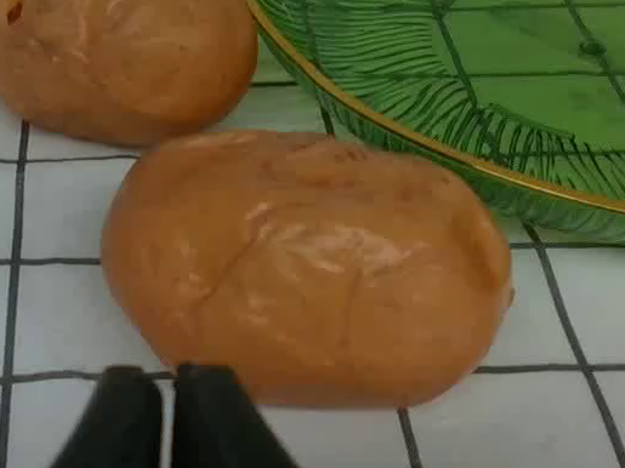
Tell me if pixel x=595, y=363 is beyond 580 millimeters from the camera.
No.
Is pixel x=282, y=154 out past 99 millimeters from the camera?
Yes.
How far is pixel x=100, y=277 located from pixel x=102, y=13?
Approx. 70 millimeters.
How far from pixel x=276, y=43 is pixel x=159, y=317?
Approx. 104 millimeters.
I need to know: is pixel x=102, y=13 over 110 millimeters from the camera?
Yes.
What is the true 3D distance from pixel x=381, y=127 to pixel x=282, y=154?
Approx. 47 millimeters.
